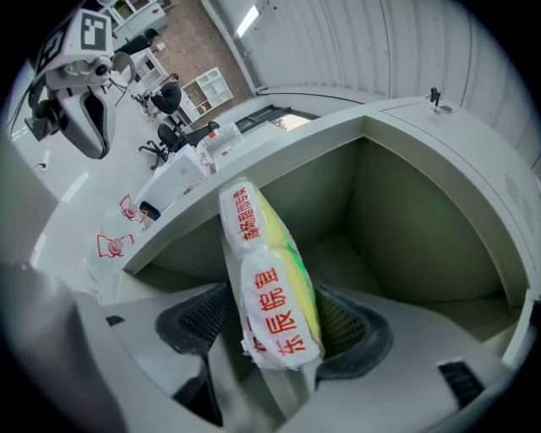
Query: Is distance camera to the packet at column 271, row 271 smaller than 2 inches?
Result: No
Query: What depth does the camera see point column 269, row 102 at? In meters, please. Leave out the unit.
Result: 2.512
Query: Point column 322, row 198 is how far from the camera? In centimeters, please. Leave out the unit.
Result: 22.7
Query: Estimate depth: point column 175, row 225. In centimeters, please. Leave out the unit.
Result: 12.1
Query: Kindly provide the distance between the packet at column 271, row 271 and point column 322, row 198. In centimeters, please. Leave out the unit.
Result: 20.0
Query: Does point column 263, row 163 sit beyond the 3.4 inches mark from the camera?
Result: Yes
